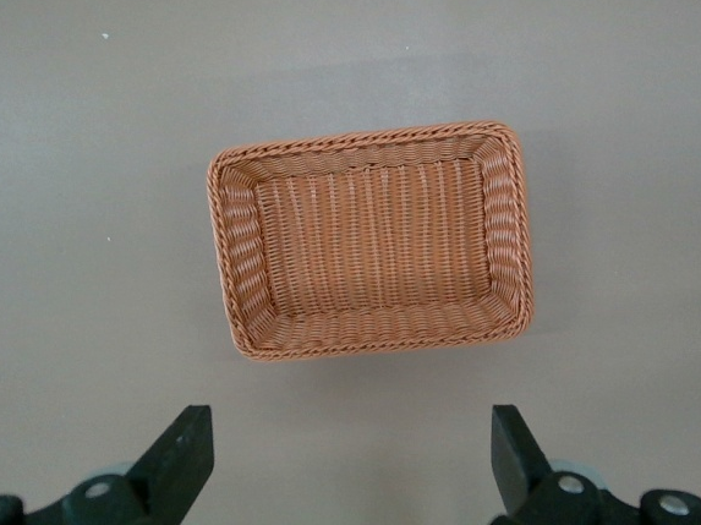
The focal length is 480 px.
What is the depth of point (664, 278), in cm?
58.5
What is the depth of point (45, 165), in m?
0.579
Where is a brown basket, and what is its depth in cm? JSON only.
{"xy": [377, 240], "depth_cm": 57.9}
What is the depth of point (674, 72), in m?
0.551
